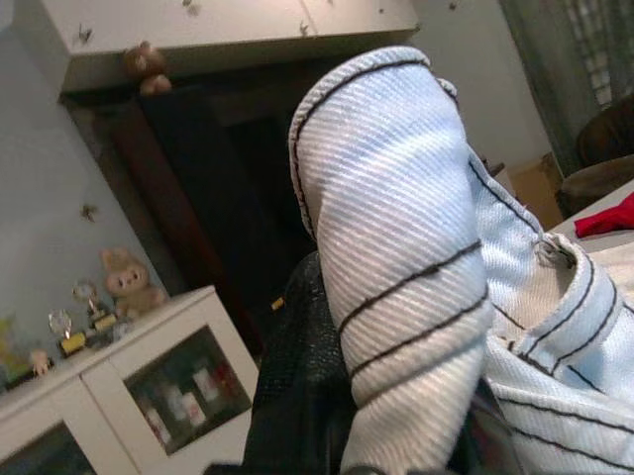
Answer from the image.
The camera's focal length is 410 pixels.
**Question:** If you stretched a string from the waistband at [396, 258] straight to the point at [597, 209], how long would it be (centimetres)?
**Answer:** They're about 95.5 centimetres apart.

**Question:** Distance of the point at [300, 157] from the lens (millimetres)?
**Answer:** Looks like 64 millimetres.

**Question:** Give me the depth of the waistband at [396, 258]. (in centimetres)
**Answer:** Estimated at 5.6 centimetres.

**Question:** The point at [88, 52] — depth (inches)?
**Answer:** Around 41.2 inches.

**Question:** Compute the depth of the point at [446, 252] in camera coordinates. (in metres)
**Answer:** Roughly 0.055 metres.

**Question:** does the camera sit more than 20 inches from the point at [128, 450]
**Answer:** yes

